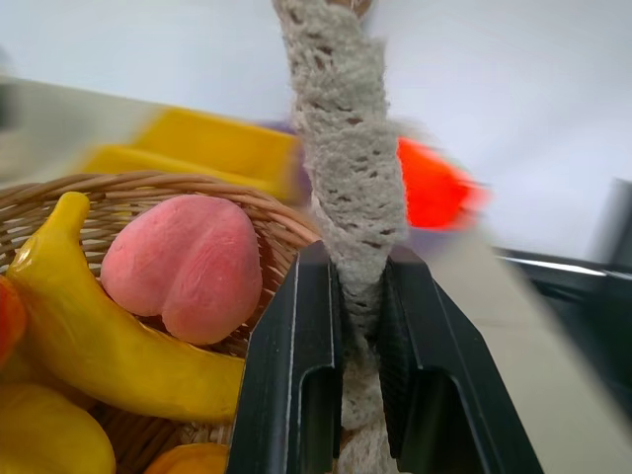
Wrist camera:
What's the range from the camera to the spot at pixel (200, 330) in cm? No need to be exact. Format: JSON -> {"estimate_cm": 17}
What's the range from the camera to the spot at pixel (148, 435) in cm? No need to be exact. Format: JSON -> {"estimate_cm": 19}
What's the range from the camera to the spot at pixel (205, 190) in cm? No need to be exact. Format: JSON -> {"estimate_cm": 22}
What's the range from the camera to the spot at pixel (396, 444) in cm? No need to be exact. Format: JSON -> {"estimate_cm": 7}
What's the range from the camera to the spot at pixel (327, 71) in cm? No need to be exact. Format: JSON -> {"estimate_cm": 7}
